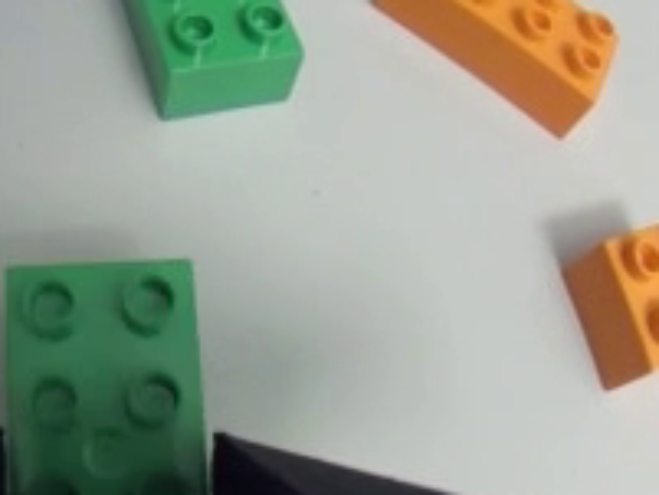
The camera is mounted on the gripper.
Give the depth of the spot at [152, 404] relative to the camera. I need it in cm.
10.6

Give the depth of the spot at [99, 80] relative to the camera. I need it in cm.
16.5

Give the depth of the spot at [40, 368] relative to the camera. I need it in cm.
10.2

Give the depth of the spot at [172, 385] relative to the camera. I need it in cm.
10.7

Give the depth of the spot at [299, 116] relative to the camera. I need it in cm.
17.6

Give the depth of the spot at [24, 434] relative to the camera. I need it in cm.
9.9

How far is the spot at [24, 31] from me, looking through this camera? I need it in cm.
16.5

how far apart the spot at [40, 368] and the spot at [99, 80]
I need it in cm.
8.6

